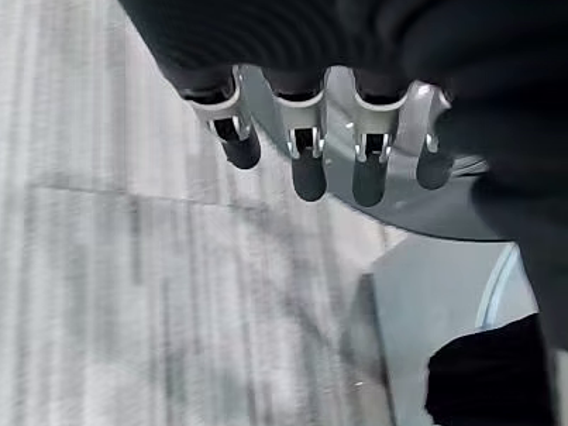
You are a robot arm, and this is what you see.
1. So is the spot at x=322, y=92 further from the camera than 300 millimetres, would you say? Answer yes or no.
No.
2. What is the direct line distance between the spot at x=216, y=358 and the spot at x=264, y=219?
208 millimetres.
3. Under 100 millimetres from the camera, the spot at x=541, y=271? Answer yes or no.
Yes.
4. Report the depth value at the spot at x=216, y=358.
538 millimetres.
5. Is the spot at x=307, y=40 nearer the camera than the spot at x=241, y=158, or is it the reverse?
The spot at x=307, y=40.
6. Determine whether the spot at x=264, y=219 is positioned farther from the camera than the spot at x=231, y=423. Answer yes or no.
Yes.
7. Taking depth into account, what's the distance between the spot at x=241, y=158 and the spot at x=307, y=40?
110 millimetres.
